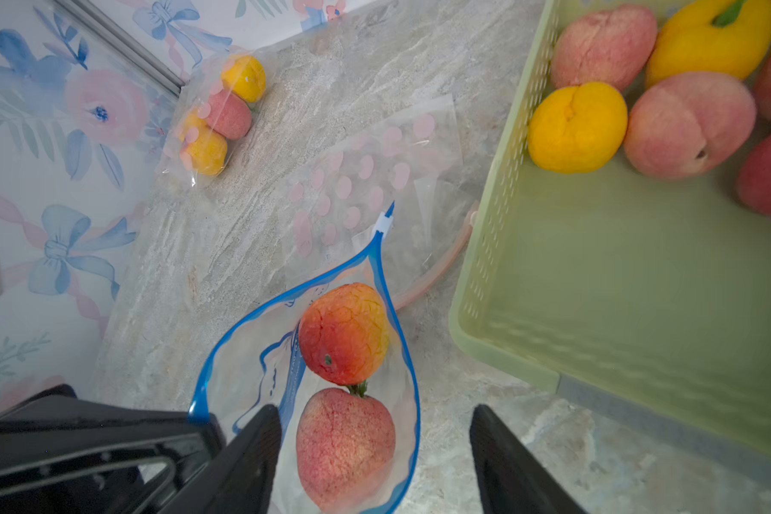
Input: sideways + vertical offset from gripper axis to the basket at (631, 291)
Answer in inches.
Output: Move 7.7 in right and 1.4 in down.
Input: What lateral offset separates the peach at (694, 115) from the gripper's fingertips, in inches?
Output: Something like 8.3 in right.
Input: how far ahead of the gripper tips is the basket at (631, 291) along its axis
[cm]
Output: 12.8 cm forward.
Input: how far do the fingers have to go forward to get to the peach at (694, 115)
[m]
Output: Still 0.152 m.
